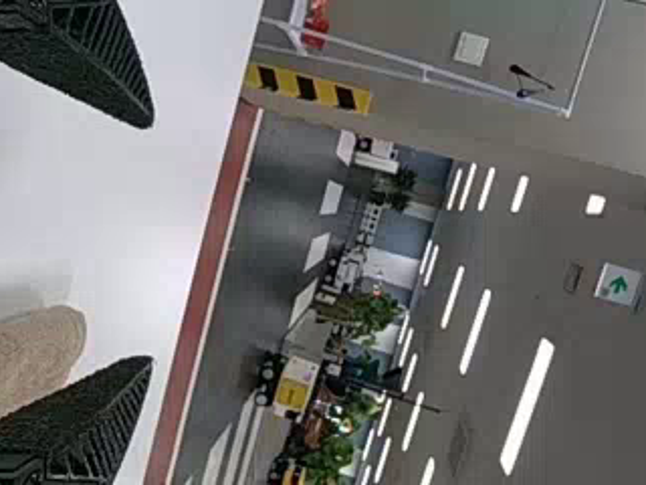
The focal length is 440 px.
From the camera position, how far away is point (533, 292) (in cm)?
452.4

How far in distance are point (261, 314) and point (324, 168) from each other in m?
2.260

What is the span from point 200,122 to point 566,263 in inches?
165.56

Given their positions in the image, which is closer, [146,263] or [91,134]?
[91,134]

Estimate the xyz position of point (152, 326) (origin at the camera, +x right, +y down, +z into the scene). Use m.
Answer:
(-0.193, 0.095, 0.496)

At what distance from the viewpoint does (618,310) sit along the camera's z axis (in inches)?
114.99

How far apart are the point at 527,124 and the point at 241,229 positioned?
2.188 meters

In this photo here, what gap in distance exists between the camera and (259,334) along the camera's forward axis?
16.301 ft

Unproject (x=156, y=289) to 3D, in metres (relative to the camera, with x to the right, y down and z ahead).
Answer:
(-0.183, 0.052, 0.483)

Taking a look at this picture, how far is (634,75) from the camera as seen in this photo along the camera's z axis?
1.761 meters

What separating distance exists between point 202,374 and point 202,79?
334.8 cm

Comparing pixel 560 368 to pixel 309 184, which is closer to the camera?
pixel 560 368

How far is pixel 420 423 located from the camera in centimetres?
789.4

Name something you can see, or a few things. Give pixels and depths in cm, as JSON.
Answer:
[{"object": "green arrow sign", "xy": [620, 285], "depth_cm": 267.9}]

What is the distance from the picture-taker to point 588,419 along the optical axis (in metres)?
2.910

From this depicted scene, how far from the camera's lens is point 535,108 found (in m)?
1.824

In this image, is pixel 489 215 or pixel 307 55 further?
pixel 489 215

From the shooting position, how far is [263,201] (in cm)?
374.8
